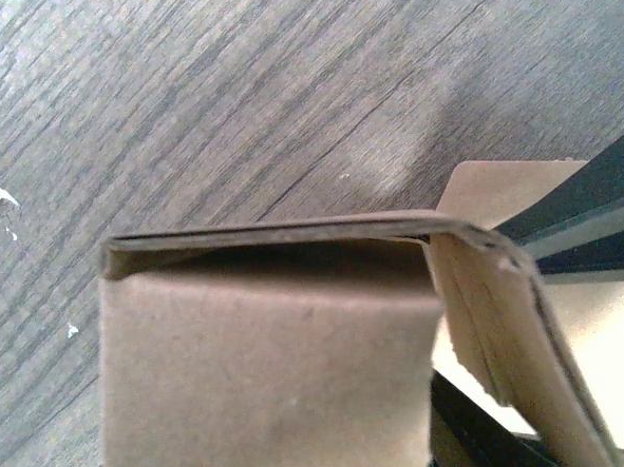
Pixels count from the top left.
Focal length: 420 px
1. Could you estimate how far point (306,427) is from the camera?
Roughly 51 mm.
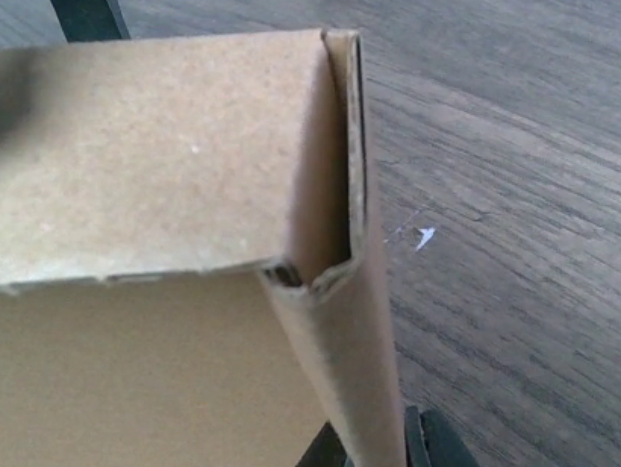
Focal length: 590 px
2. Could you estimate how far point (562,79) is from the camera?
Roughly 254 mm.
